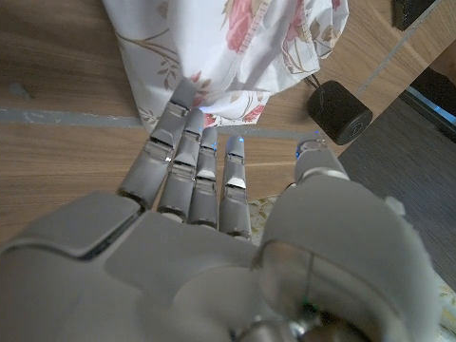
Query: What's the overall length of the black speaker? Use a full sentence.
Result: In real life, the black speaker is about 12.0 cm long.
